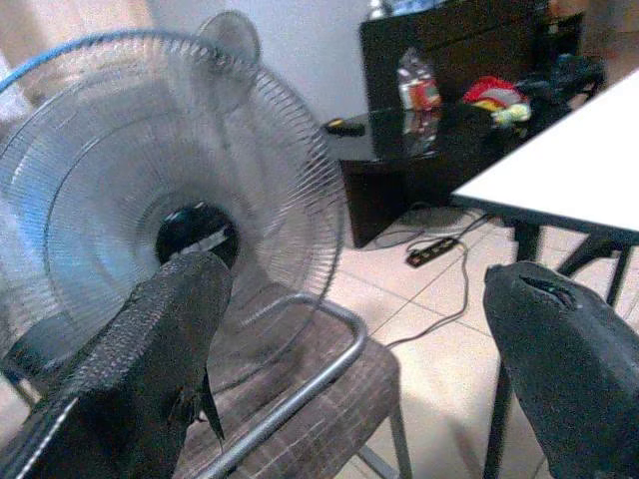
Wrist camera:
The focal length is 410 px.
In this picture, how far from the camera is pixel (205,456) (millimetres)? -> Around 557 millimetres
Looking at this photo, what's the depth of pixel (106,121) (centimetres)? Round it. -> Around 36 centimetres
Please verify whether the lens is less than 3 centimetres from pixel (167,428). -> No
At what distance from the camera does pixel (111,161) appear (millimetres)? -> Around 368 millimetres
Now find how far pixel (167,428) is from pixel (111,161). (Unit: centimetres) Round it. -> Around 36 centimetres
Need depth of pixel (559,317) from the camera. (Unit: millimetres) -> Around 74 millimetres
